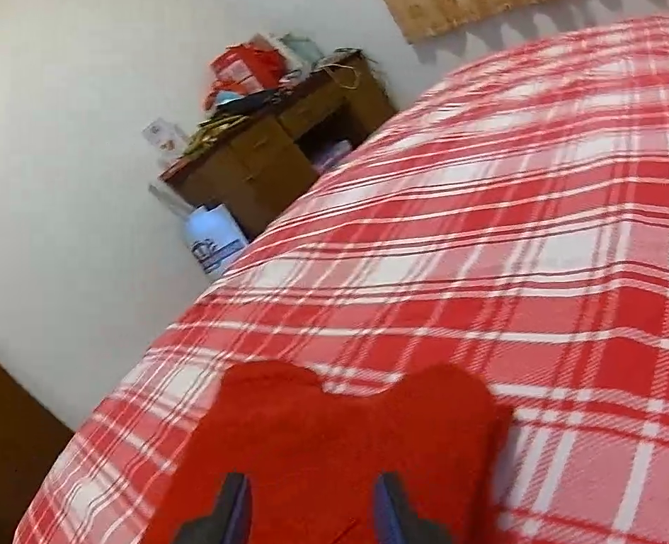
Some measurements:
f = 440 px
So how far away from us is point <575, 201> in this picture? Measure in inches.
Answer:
approx. 11.2 in
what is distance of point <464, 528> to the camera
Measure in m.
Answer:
approx. 0.130 m
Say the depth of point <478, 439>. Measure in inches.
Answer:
approx. 6.2 in
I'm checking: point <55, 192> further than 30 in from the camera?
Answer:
yes
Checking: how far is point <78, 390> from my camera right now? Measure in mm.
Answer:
approx. 1665 mm
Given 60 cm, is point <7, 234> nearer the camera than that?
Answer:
no
